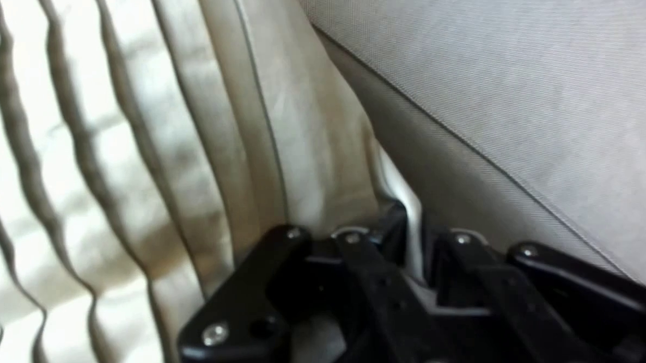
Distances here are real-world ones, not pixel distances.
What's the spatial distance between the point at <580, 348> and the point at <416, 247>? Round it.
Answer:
I'd say 8 centimeters.
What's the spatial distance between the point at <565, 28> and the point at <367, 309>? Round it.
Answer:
I'd say 29 centimeters.
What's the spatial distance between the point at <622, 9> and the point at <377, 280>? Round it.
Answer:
I'd say 32 centimeters.
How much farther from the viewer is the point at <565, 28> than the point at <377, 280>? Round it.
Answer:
Around 19 centimeters deeper.
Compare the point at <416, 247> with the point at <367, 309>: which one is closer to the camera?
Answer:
The point at <367, 309> is closer.
